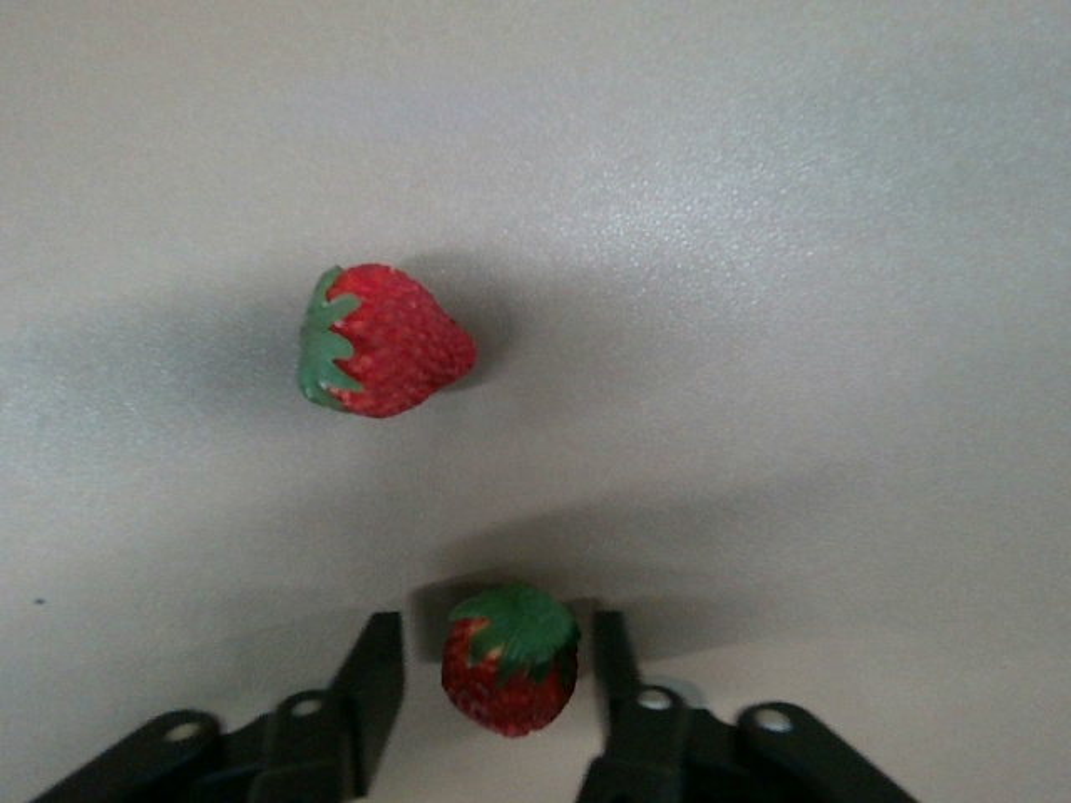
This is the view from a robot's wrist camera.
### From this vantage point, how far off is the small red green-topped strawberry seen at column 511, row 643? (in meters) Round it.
0.14 metres

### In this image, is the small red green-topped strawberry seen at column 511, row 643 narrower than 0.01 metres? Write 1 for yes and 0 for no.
0

